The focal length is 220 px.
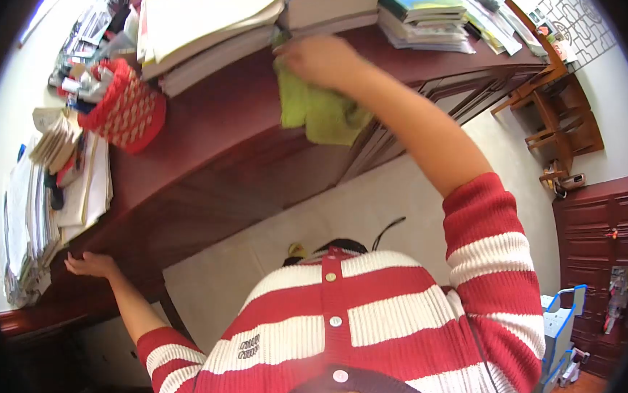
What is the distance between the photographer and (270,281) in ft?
0.921

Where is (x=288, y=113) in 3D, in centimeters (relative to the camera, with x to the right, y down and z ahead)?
(-3.4, -11.2, 28.7)

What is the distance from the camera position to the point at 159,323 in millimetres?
354

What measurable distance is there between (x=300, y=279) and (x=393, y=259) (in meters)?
0.124

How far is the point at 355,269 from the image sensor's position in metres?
0.271

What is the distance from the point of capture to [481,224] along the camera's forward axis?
17.8cm

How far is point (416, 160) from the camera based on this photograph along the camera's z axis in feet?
0.805

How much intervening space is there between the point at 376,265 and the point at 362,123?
22.1 cm

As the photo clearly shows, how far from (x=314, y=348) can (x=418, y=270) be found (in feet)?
0.512

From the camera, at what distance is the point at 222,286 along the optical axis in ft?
4.169

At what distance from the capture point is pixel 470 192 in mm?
197

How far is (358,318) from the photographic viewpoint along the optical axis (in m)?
0.205

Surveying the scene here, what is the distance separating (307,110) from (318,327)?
0.265 metres

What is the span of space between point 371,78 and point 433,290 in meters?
0.246

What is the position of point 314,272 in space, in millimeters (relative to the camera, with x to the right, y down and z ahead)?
(0, 99, 279)

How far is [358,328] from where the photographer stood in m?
0.193

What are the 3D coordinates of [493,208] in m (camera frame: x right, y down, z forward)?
(0.183, 0.010, 0.172)
